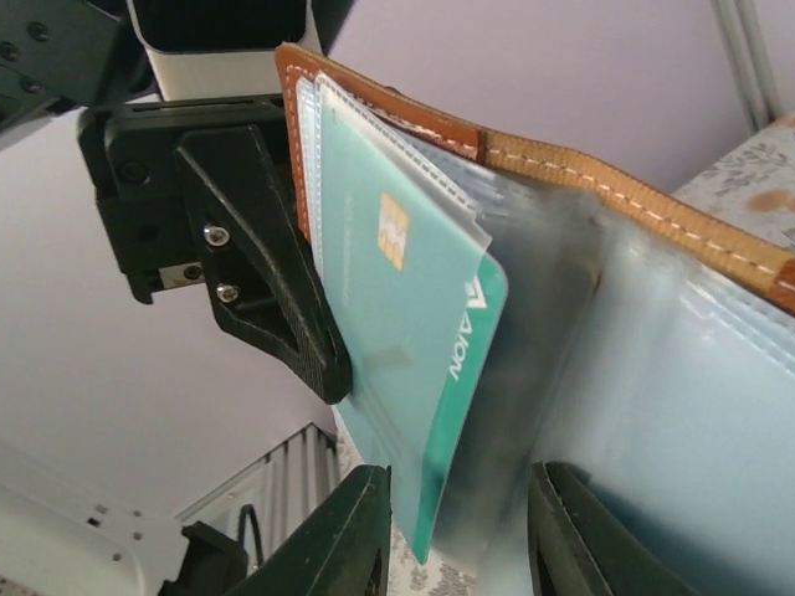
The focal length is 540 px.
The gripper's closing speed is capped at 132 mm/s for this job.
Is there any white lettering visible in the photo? Yes, there is.
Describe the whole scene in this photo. A black robotic gripper is holding a teal card at a clear plastic sleeve with brown stitched edging. More black gripper fingers are visible at the bottom edge. Behind them are a pale wall, a patterned surface and some light-coloured equipment.
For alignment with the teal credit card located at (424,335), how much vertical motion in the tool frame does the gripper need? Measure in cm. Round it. up by 3 cm
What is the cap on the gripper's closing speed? 132 mm/s
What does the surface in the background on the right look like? Pale with a speckled, floral-like pattern
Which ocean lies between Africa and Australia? The Indian Ocean lies between Africa and Australia.
